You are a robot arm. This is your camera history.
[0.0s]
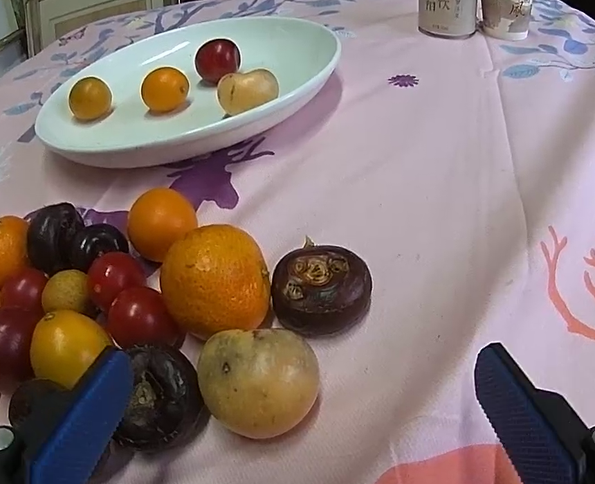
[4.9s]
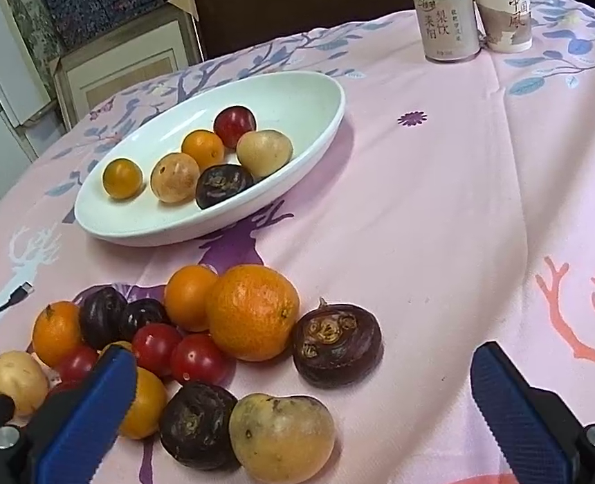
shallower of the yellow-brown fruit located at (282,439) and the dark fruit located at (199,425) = The yellow-brown fruit
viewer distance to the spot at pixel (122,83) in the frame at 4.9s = 128.8 centimetres
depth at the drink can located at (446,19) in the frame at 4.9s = 37.5 centimetres
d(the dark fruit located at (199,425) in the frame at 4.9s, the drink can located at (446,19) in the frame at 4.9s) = 41.8 centimetres
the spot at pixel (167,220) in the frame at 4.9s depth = 32.5 centimetres
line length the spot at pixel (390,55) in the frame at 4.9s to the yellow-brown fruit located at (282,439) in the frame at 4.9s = 44.6 centimetres
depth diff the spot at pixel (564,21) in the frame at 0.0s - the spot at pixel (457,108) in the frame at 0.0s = 11.7 centimetres
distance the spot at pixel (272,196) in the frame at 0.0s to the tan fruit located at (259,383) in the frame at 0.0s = 13.0 centimetres
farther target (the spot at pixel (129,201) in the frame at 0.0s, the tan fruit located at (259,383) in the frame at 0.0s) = The spot at pixel (129,201) in the frame at 0.0s
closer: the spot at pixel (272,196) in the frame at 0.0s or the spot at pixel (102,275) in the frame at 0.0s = The spot at pixel (102,275) in the frame at 0.0s
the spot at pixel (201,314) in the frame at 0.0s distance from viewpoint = 15.4 centimetres
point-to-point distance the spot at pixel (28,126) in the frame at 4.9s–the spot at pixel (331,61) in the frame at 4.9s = 134.8 centimetres
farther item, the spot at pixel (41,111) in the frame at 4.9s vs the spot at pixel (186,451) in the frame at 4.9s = The spot at pixel (41,111) in the frame at 4.9s
